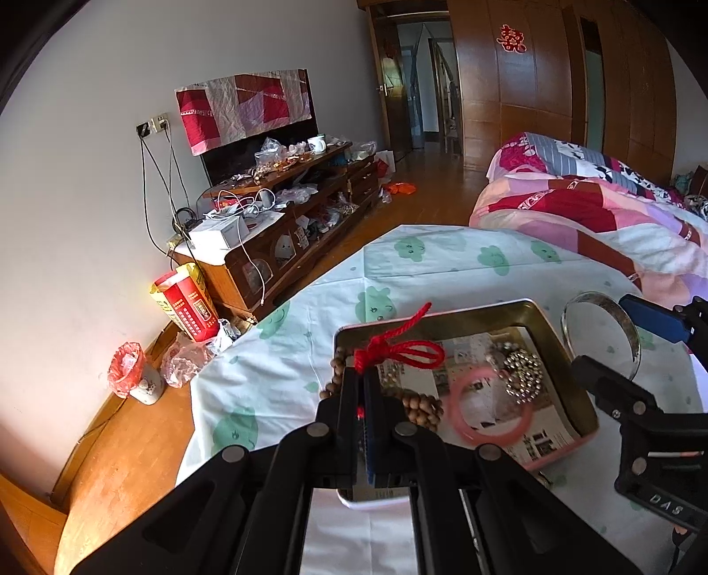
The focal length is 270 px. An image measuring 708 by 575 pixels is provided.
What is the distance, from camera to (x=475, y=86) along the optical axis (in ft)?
6.140

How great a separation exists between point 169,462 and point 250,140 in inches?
60.79

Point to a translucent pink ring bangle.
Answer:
(486, 405)

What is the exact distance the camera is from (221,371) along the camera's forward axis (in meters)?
0.266

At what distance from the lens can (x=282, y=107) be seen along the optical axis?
123.5 cm

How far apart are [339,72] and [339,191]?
1.286 meters

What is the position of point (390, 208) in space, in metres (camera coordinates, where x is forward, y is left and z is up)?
(1.928, -0.246, 0.711)

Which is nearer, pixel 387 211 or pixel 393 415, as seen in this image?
pixel 393 415

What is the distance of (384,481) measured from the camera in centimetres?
6.6

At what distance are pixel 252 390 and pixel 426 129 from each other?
5.213 m

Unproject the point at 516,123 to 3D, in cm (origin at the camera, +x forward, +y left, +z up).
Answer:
(191.2, -159.3, 181.2)

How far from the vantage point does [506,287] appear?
0.303 meters

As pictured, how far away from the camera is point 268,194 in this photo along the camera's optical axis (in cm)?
105.7

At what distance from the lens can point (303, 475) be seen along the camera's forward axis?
5.8 cm

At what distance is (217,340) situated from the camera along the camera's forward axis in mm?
1102

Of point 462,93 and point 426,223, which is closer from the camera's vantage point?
point 426,223

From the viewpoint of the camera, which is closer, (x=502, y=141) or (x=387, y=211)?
(x=387, y=211)

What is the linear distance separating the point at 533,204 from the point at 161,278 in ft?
4.974
